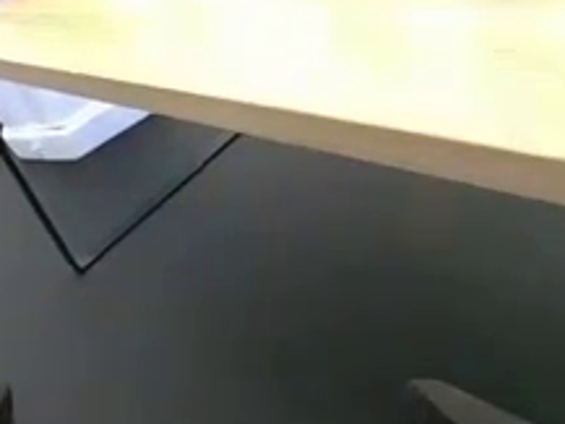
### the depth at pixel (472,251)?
About 0.372 m

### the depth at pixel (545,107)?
About 0.182 m

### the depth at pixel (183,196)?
About 0.488 m

